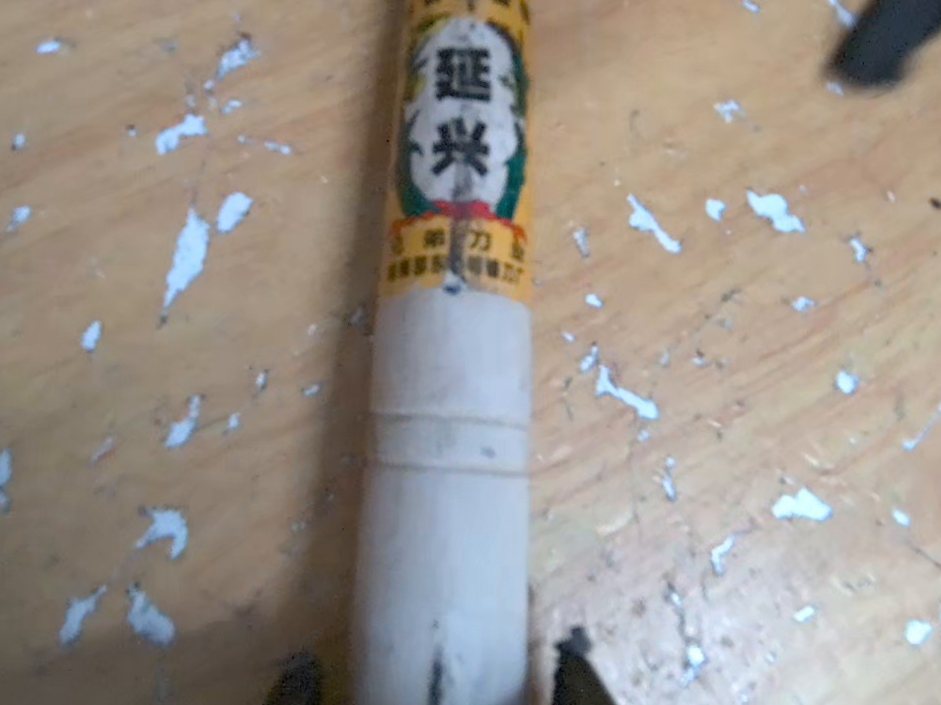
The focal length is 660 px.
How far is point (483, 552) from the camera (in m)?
0.087
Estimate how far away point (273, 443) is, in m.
0.103
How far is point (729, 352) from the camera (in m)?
0.116
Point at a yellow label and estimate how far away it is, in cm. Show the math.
Pixel: (457, 179)
Endpoints: (402, 92), (528, 99)
Apparent span = √((528 - 402)² + (99 - 92)²) = 126 px
Actual span ≈ 1.9 cm
Depth = focal length × actual span / apparent span = 660 × 1.9 / 126 = 10.0 cm
